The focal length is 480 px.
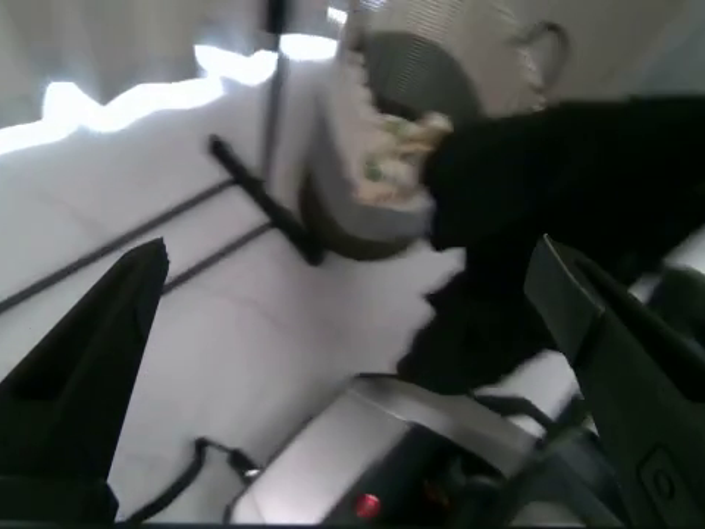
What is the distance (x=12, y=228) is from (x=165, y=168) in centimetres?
33.3

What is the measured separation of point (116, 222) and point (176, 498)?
21.86 inches

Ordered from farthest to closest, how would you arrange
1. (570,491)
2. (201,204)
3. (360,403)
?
(201,204)
(360,403)
(570,491)

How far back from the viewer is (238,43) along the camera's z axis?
125.9 cm

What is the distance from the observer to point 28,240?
2.885 feet

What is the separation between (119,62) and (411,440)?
1.05 meters

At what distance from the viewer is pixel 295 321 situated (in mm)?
964

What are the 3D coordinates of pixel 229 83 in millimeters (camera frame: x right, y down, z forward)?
(-320, -471, 1210)

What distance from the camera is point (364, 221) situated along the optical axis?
2.849 feet

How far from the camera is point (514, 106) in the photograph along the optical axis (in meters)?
0.81

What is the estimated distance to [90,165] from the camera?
991 millimetres

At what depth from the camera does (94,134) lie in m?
1.03

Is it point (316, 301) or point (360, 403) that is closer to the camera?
point (360, 403)

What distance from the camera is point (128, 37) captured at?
1057 mm

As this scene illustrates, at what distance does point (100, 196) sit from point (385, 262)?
0.64 metres

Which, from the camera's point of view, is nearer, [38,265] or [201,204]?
[38,265]

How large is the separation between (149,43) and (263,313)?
71.8 cm

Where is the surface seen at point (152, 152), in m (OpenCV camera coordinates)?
(-0.462, -0.258, 1.055)

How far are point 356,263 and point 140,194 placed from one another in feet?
1.63

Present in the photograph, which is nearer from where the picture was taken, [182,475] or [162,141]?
[182,475]

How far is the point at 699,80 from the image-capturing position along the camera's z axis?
124.9 cm

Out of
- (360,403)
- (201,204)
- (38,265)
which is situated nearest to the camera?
(360,403)

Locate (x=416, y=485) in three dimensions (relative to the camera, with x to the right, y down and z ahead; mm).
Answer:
(82, 290, 629)
